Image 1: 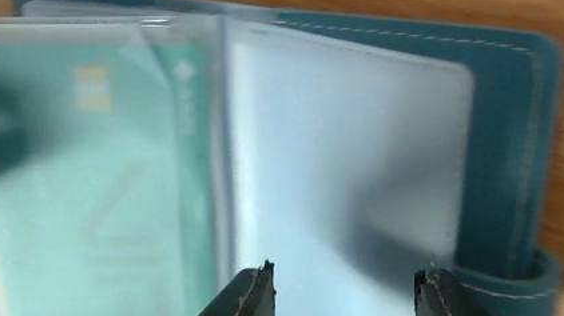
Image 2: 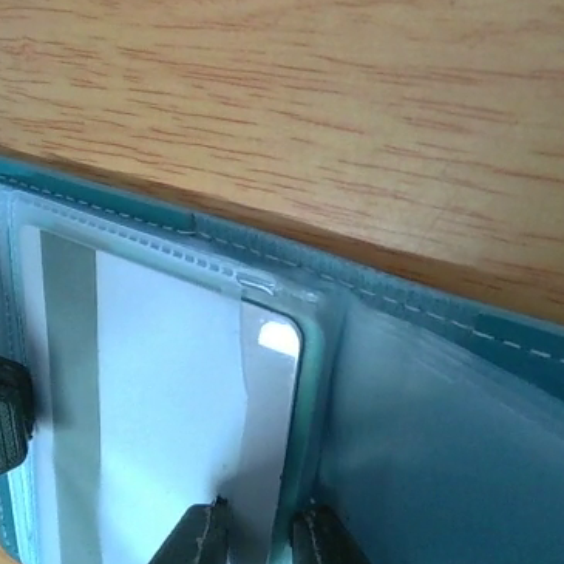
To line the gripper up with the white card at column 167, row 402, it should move 0.014 m to the left and 0.019 m up.
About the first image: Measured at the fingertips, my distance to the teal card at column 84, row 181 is 0.077 m.
